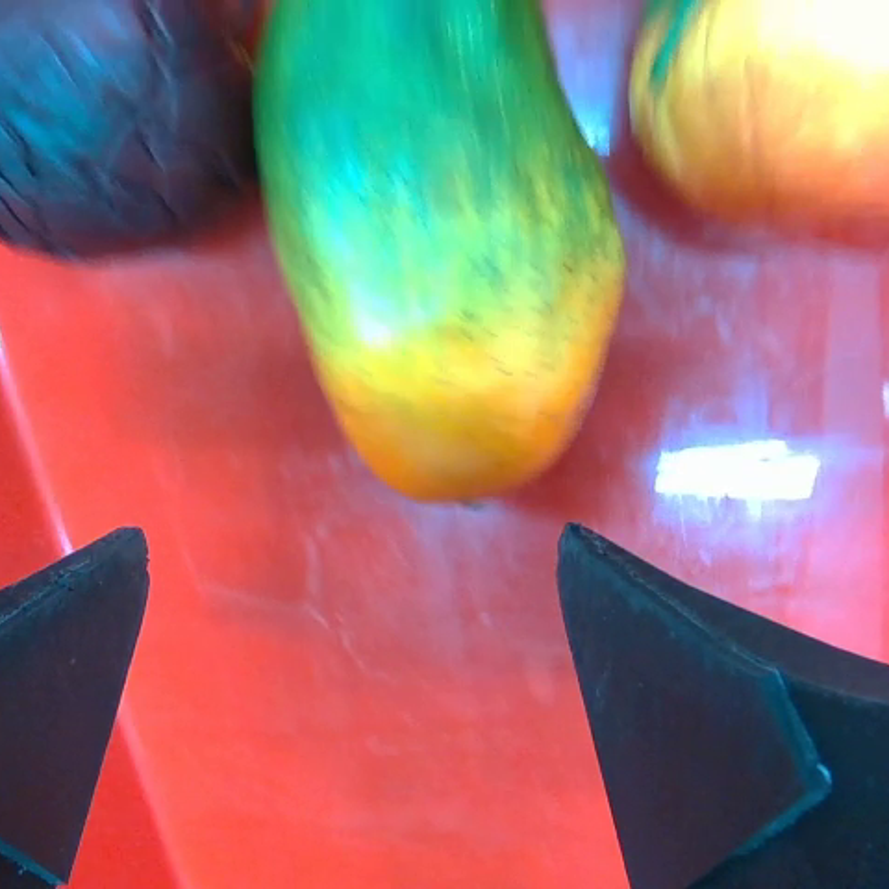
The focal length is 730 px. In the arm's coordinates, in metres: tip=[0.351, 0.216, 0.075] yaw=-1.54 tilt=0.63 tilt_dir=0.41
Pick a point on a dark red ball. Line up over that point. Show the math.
Dark red ball: pixel (80, 125)
Going straight down, the gripper lands at: (406, 467)
Offset right in the picture ~ -0.049 m
Offset up in the picture ~ 0.081 m
Picture right, in the arm's axes = (cos(yaw), sin(yaw)) = (cos(-1.54), sin(-1.54)) = (0.031, -1.000)
Picture up, in the arm's axes = (-sin(yaw), cos(yaw)) = (1.000, 0.031)
Move = offset right * picture right + offset up * picture up = -0.049 * (0.031, -1.000) + 0.081 * (1.000, 0.031) = (0.079, 0.052) m
New position = tip + move = (0.351, 0.216) + (0.079, 0.052) = (0.430, 0.268) m
Distance to move = sqrt(0.079**2 + 0.052**2) = 0.095 m
Already lined up (within 0.02 m)? 0.095 >= 0.02, so no
